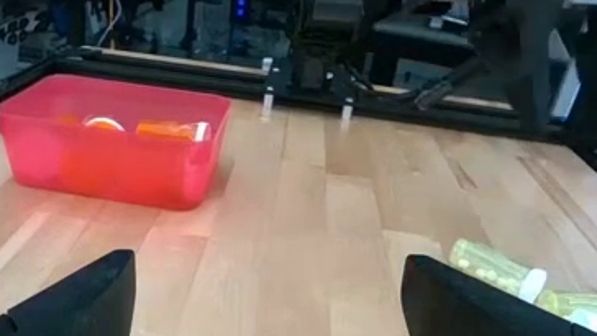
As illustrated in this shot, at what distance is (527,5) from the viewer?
0.29 metres

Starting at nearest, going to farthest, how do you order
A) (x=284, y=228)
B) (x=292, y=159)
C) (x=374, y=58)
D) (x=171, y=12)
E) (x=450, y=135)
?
(x=284, y=228), (x=292, y=159), (x=450, y=135), (x=374, y=58), (x=171, y=12)

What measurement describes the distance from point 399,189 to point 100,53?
1.644 feet

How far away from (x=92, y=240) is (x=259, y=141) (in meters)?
0.26

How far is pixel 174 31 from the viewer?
10.757 ft

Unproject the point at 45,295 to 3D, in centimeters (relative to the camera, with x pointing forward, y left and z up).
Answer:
(7.8, 4.0, -2.0)

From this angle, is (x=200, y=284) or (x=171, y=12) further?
(x=171, y=12)

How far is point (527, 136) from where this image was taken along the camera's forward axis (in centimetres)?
75.8

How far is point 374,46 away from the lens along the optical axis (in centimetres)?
113.0

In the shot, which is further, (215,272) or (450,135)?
(450,135)

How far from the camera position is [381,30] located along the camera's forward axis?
1112 millimetres

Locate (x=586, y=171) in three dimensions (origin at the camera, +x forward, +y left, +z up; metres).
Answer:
(0.684, -0.338, -0.005)

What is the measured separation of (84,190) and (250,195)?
0.14 m

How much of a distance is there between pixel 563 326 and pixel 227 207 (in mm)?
389

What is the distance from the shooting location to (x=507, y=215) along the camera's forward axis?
53.5cm

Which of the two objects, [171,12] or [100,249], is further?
[171,12]

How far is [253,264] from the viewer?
38.4cm

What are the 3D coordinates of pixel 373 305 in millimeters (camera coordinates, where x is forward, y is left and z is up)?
(367, -49, -94)

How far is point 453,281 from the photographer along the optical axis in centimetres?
9.3

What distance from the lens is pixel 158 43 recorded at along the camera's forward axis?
10.778ft

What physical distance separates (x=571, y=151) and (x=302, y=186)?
0.41m

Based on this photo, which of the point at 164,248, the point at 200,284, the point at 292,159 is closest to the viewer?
the point at 200,284

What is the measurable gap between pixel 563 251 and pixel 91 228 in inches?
15.58
